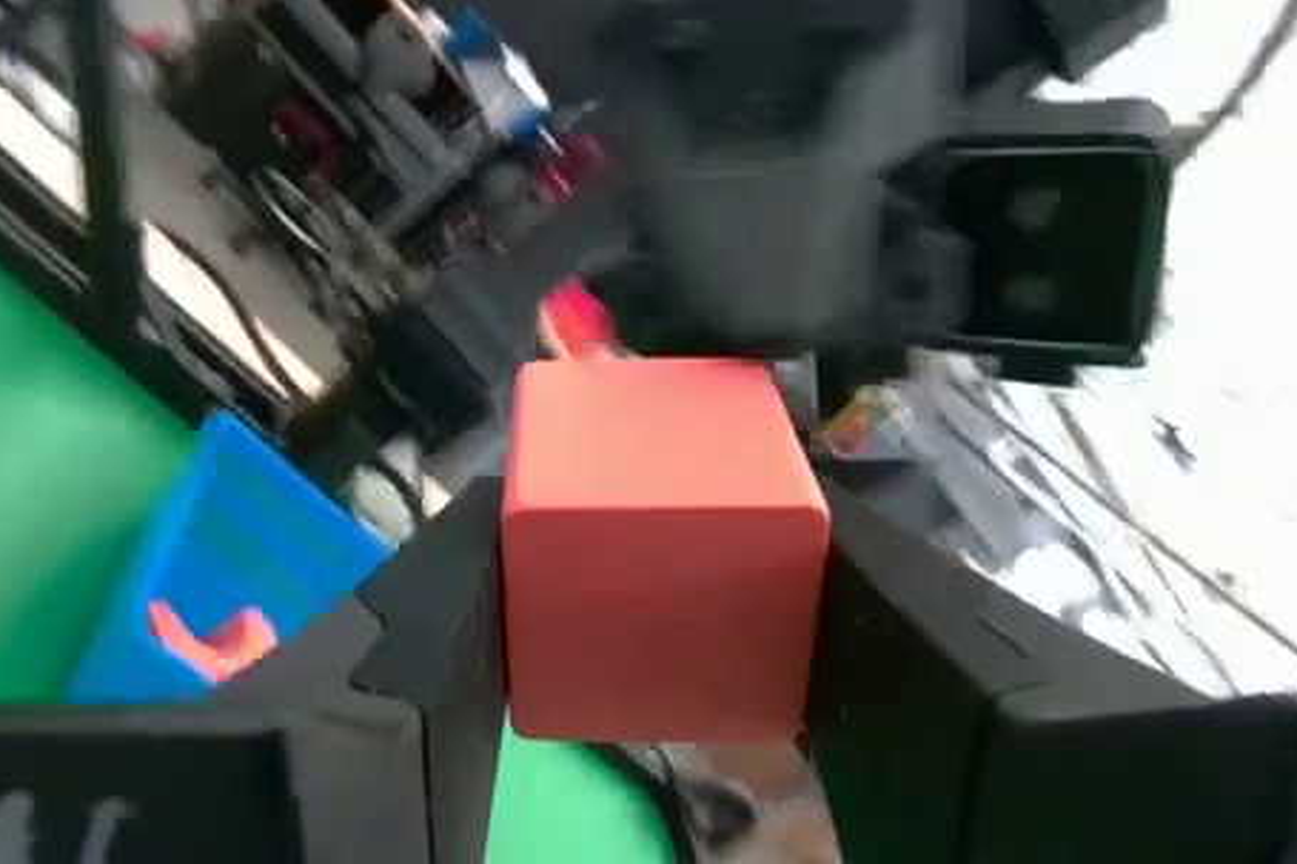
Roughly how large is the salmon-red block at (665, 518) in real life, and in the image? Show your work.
Actual span ≈ 4.1 cm
Endpoints: (651, 742), (676, 358)
Span in pixels = √((676 - 651)² + (742 - 358)²) = 385 px
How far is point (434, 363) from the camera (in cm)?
48.8
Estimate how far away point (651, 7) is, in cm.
15.3
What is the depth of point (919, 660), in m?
0.067
